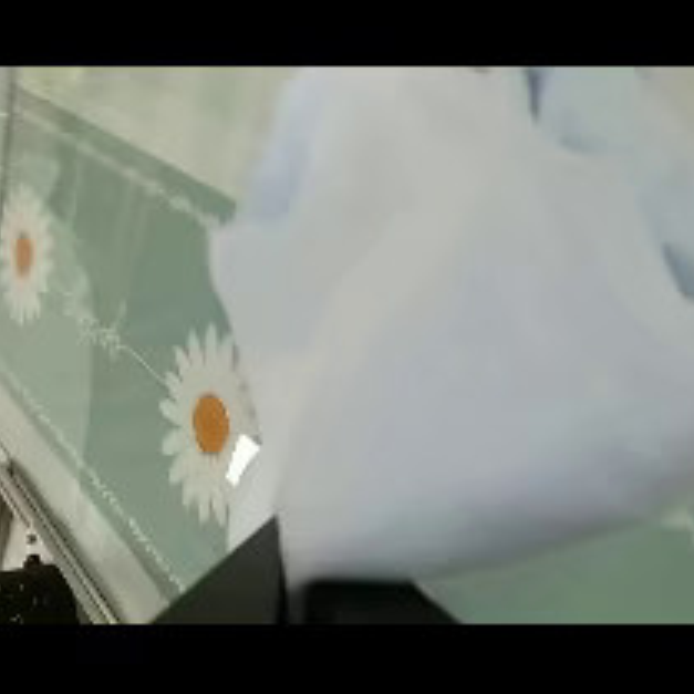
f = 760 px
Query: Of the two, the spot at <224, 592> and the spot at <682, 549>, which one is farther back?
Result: I'd go with the spot at <682, 549>.
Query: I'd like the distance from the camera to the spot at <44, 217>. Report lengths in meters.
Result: About 0.69 m.
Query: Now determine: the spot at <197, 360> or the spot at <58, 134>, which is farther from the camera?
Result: Probably the spot at <58, 134>.
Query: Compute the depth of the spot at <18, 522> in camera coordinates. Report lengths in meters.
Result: It's about 0.73 m away.
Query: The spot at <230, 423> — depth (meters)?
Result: The spot at <230, 423> sits about 0.49 m away.
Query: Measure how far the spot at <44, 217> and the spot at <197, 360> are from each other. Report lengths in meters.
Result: Looks like 0.28 m.
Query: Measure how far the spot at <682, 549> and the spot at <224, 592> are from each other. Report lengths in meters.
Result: ~0.21 m
